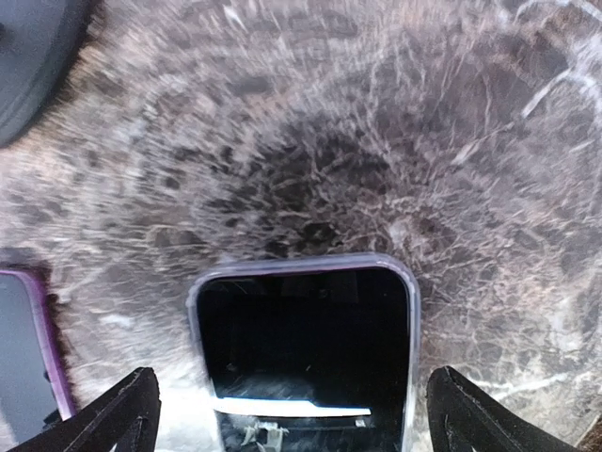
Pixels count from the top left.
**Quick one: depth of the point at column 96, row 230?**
The camera is 112mm from the point at column 96, row 230.

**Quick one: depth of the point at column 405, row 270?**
The camera is 105mm from the point at column 405, row 270.

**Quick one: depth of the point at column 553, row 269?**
The camera is 101mm from the point at column 553, row 269.

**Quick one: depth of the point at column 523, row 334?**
The camera is 103mm from the point at column 523, row 334.

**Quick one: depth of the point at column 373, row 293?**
The camera is 99mm from the point at column 373, row 293.

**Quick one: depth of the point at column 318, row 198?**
The camera is 106mm from the point at column 318, row 198.

